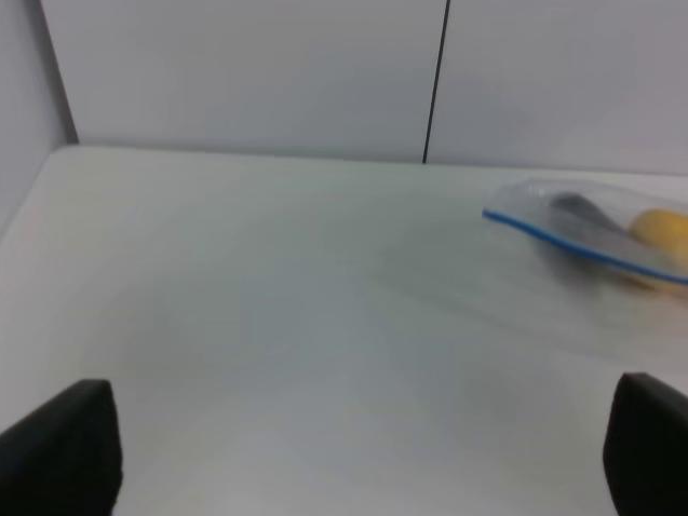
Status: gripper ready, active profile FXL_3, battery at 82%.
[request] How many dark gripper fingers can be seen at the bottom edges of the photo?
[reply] Two fingers
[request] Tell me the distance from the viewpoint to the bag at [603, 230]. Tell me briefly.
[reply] Looks like 64.0 centimetres.
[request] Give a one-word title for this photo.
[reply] Tabletop
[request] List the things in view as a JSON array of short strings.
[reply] ["clear plastic bag with a blue strip", "yellow object", "dark grey object", "white table", "white wall panels", "black gripper fingers"]
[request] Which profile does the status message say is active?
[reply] The active profile is FXL_3.
